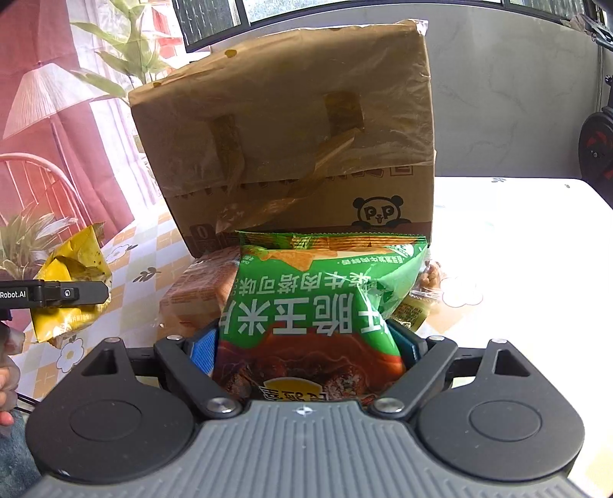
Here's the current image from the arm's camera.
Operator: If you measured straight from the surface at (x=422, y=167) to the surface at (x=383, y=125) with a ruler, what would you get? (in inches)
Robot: 2.0
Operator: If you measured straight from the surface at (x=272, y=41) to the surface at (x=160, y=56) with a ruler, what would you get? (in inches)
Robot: 26.7
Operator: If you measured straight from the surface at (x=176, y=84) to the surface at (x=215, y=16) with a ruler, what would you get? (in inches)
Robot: 64.9
